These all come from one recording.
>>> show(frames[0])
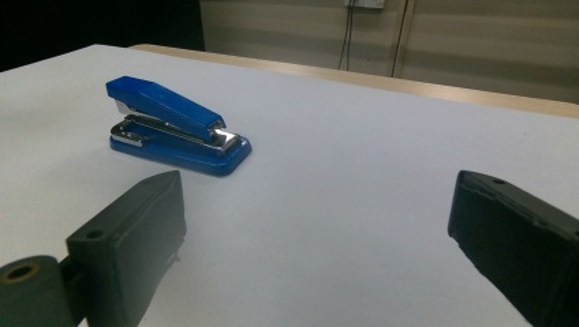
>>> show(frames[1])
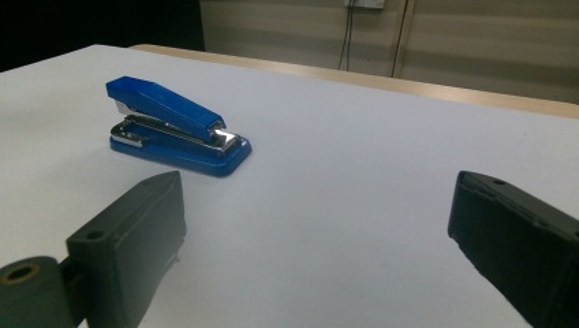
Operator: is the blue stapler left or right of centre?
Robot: Left.
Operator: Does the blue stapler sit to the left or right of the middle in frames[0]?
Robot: Left.
